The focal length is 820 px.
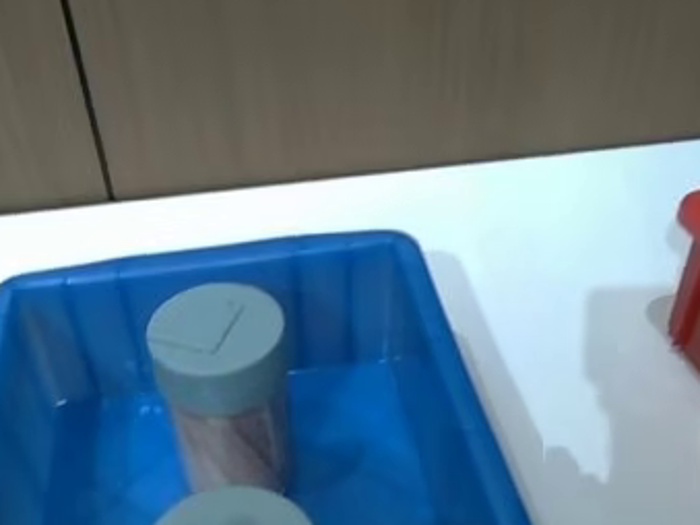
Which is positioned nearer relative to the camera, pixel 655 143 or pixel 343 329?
pixel 343 329

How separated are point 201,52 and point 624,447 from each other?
0.304m

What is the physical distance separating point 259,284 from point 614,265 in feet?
0.686

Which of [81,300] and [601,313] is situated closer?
[81,300]

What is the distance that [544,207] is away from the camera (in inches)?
19.51

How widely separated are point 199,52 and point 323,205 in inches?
4.52

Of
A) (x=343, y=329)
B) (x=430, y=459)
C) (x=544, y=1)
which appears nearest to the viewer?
(x=430, y=459)

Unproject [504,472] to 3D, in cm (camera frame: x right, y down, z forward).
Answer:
(4.7, 6.4, 24.8)

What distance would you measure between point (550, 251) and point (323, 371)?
0.520 ft

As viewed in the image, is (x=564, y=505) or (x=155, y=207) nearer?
(x=564, y=505)

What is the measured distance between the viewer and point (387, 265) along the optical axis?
351 mm

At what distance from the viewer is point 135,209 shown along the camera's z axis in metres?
0.500

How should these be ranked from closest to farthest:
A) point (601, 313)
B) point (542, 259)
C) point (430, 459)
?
point (430, 459) → point (601, 313) → point (542, 259)

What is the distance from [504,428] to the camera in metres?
0.354

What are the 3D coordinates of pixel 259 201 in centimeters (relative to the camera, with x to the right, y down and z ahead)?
(-5.7, -3.7, 50.7)

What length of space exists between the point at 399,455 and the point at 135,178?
0.263 metres

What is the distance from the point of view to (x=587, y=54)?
511 mm

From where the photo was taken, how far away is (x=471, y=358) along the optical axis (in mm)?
391

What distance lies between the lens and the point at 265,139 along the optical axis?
50.4 centimetres

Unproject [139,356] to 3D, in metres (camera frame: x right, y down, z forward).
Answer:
(-0.093, 0.042, 0.353)

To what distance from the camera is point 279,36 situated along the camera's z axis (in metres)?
0.469

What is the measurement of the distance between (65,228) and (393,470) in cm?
26.8

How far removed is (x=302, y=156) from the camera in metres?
0.516
